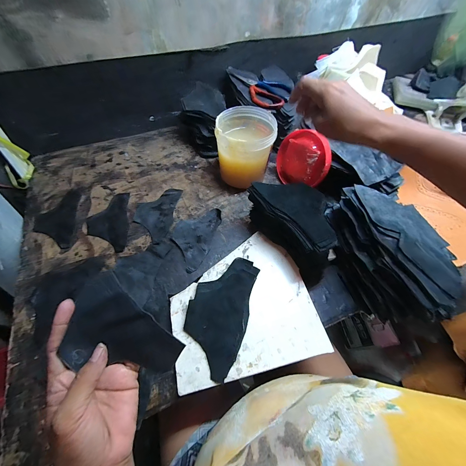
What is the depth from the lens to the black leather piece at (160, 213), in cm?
45.7
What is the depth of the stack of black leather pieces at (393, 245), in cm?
34.4
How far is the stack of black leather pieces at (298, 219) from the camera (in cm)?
38.3
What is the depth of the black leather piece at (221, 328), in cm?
33.6
